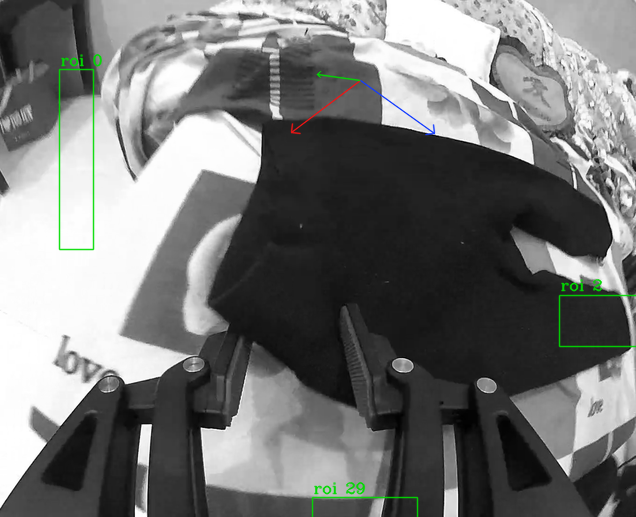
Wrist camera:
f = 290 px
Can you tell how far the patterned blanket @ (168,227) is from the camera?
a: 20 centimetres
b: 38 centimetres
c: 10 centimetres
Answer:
a
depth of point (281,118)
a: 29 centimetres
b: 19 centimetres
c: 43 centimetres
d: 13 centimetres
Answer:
a
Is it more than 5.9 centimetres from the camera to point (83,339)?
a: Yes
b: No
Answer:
a
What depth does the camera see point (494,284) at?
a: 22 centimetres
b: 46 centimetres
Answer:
a
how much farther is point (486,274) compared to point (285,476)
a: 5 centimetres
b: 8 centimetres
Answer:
b
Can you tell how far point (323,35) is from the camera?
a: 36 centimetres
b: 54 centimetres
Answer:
a
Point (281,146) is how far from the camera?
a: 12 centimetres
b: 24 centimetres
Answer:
b
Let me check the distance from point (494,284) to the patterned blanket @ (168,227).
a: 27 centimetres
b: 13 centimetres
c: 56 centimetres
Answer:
a
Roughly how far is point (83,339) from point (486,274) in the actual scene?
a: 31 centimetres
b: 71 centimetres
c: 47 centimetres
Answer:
a
